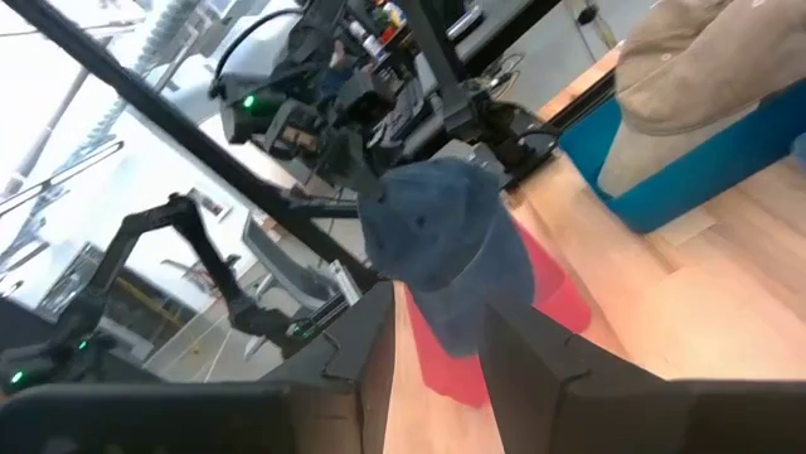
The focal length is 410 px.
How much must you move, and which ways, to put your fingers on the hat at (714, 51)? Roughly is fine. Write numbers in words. twenty-six centimetres to the right; eight centimetres up; twenty-eight centimetres forward
